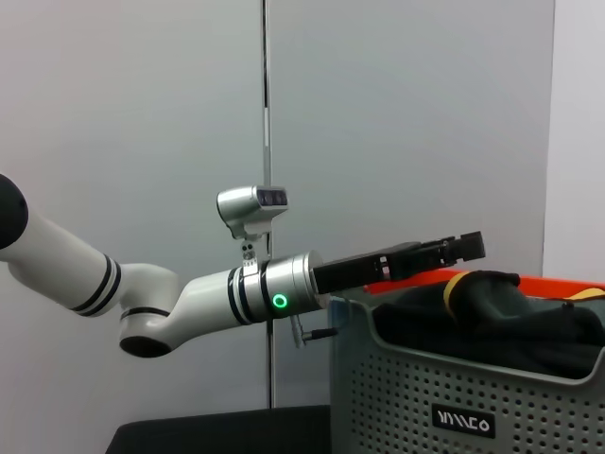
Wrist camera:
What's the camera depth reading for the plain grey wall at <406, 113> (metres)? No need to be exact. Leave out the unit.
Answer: 0.76
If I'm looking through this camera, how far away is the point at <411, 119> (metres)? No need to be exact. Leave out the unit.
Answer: 0.76
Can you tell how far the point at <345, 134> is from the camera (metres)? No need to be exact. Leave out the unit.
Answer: 0.75
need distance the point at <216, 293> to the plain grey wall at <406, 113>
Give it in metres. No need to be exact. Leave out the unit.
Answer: 0.40
